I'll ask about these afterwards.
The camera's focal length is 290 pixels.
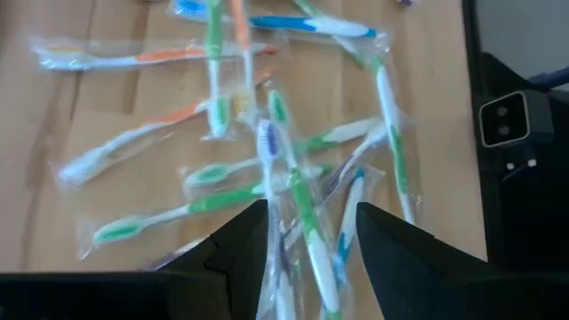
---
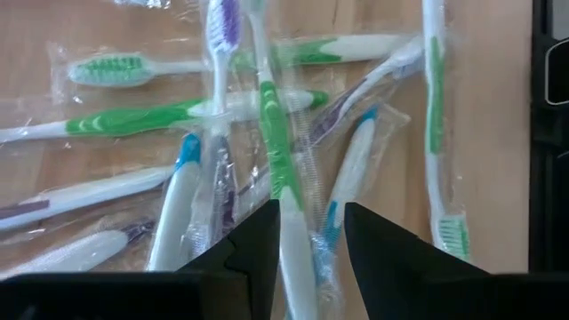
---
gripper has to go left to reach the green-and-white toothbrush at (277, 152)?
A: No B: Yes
B
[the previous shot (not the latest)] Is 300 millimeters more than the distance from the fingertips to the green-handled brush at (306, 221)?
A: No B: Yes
B
